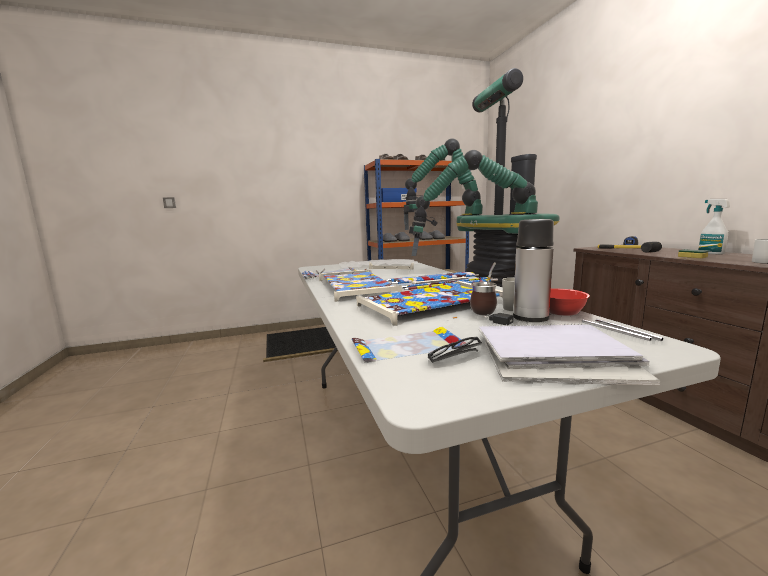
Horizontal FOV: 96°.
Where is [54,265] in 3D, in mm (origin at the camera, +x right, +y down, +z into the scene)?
(-2545, -174, 2676)

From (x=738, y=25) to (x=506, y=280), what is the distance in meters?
1.898

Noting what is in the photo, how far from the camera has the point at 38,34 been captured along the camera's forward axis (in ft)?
7.889

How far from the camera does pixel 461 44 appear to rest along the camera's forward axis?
308.0 centimetres

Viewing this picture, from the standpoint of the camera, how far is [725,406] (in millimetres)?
1516

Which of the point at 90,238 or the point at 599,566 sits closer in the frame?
the point at 599,566

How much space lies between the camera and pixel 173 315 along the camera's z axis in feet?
9.843

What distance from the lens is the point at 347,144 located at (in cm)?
318.0

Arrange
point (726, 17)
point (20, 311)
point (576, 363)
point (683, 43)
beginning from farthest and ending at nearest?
point (20, 311) → point (683, 43) → point (726, 17) → point (576, 363)

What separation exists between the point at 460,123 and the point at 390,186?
972 mm

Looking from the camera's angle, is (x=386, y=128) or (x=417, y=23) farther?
(x=386, y=128)

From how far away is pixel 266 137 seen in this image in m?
2.963

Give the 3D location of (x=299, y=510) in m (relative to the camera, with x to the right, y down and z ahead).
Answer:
(-0.308, 0.812, 1.265)

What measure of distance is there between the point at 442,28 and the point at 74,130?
115.13 inches

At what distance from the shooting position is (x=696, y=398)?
1.621m

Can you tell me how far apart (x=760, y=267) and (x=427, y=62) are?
9.817 feet

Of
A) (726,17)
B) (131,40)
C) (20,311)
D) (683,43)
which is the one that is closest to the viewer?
(726,17)

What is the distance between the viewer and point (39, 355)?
2491mm

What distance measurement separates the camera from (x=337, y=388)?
7.048ft

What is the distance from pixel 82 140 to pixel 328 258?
6.695 feet

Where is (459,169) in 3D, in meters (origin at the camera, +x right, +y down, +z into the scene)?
(0.363, -0.570, 1.666)

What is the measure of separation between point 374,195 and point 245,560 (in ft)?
9.442

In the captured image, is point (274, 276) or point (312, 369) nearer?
point (312, 369)
